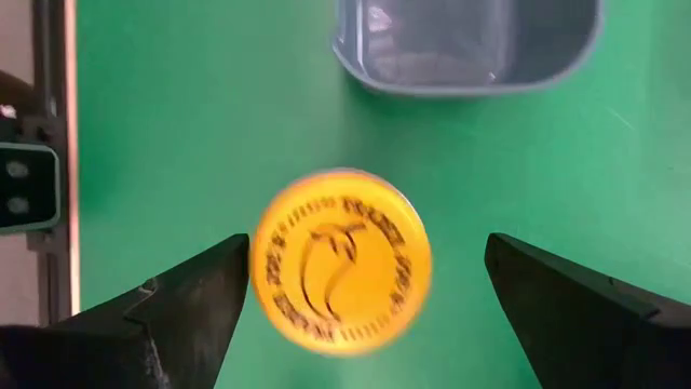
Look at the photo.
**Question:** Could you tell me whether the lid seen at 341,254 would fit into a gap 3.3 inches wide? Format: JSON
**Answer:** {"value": true}

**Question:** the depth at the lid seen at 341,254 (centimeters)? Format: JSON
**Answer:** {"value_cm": 9.1}

